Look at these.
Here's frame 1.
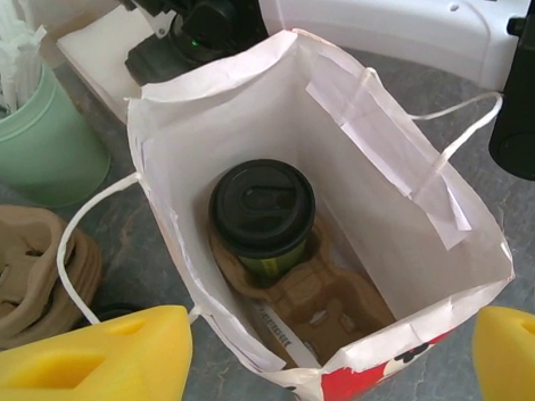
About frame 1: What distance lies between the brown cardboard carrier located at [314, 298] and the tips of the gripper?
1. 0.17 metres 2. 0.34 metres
2
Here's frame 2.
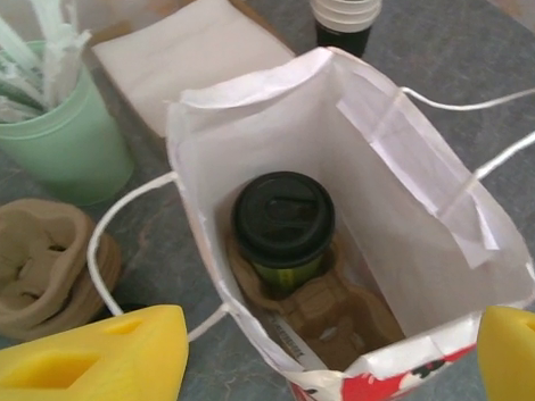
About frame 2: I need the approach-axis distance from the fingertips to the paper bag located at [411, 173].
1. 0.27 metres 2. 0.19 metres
2
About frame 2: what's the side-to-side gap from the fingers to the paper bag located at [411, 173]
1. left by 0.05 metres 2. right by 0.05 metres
2
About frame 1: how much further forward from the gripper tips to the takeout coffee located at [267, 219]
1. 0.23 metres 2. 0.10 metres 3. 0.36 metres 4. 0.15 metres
1
